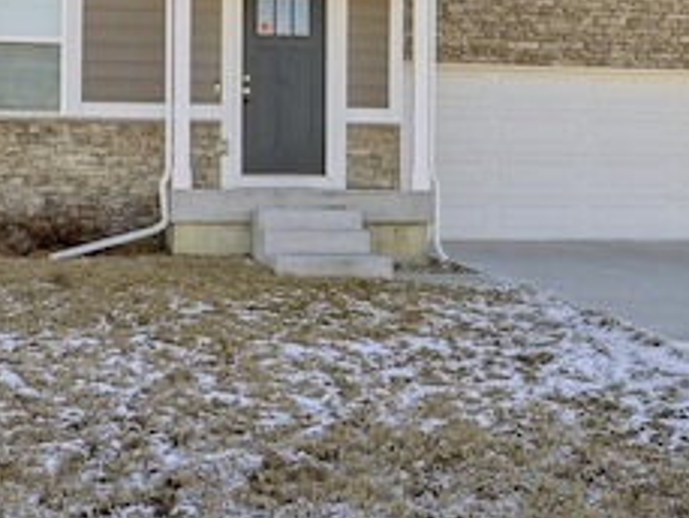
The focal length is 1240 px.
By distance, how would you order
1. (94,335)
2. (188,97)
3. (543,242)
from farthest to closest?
1. (543,242)
2. (188,97)
3. (94,335)

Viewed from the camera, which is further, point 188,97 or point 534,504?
point 188,97

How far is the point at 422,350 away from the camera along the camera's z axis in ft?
23.6

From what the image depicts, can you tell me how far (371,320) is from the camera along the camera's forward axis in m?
7.92

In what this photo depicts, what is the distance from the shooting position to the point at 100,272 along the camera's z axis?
9.36m

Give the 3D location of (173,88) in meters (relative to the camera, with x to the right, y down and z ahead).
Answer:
(-1.55, -1.54, 11.20)

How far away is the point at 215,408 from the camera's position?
587cm

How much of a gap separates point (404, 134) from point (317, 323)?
183 inches

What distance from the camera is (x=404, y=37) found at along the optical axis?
11971mm

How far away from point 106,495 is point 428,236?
6609 mm

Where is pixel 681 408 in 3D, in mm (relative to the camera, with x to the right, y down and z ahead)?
(1681, 736, 6252)

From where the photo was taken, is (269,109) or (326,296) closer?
(326,296)

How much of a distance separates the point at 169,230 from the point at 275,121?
5.33ft

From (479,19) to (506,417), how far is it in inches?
294

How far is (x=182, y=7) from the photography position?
35.0 ft

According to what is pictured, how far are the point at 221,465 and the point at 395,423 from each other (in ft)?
3.18

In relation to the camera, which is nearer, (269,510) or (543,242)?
(269,510)

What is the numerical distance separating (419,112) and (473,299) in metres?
2.82

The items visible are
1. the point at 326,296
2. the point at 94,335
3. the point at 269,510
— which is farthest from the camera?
the point at 326,296

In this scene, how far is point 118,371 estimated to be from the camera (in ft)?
21.1

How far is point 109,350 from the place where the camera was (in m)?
6.85

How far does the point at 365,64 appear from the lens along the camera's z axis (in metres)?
11.9

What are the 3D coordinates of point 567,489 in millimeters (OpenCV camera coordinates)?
(883, 904, 5001)
